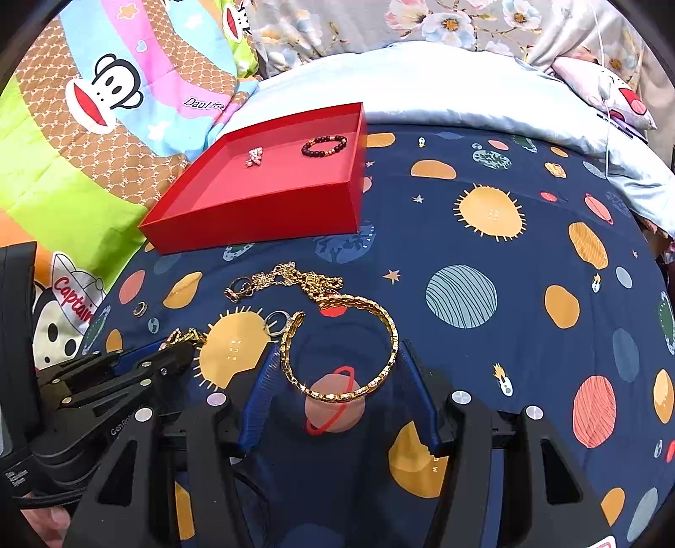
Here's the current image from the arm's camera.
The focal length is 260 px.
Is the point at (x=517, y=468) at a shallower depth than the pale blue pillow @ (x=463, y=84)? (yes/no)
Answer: yes
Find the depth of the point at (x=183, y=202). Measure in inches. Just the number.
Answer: 11.6
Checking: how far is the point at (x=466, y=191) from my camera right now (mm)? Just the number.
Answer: 220
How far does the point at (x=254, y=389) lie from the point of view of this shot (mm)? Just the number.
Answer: 79
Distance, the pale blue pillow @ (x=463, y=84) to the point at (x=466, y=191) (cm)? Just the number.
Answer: 40.4
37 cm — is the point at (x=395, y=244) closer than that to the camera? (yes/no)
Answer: yes
